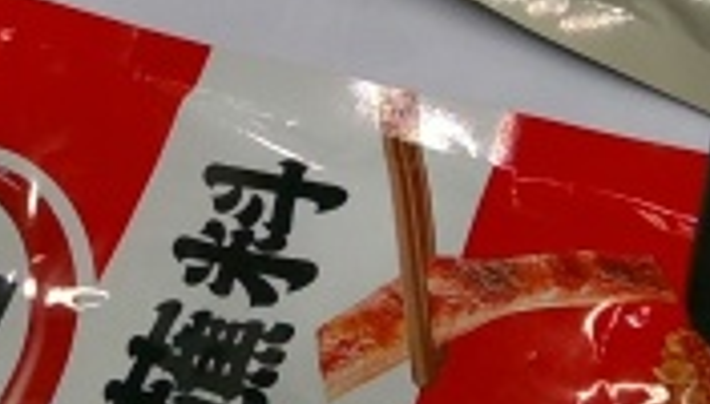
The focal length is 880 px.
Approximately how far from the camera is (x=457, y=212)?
0.479ft

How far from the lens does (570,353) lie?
13.0cm

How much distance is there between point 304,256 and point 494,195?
0.033 metres

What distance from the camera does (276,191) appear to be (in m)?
0.151

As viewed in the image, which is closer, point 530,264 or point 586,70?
point 530,264

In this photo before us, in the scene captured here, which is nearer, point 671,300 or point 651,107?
point 671,300

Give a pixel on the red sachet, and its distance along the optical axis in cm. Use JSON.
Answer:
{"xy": [231, 341], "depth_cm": 13.8}

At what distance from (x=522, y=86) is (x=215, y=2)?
0.214 ft

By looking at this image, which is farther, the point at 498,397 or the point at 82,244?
the point at 82,244

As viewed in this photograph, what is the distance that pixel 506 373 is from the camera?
129 millimetres

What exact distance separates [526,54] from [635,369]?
0.070 m

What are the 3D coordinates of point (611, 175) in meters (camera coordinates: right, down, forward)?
(0.041, -0.005, 0.152)

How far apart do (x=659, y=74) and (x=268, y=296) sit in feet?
0.280

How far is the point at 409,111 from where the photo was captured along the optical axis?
0.524 ft

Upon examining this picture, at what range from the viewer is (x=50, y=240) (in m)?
0.150

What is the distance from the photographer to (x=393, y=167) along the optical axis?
0.152 metres

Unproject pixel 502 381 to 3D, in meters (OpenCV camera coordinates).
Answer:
(0.020, 0.024, 0.129)

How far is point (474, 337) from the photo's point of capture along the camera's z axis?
13.2 centimetres
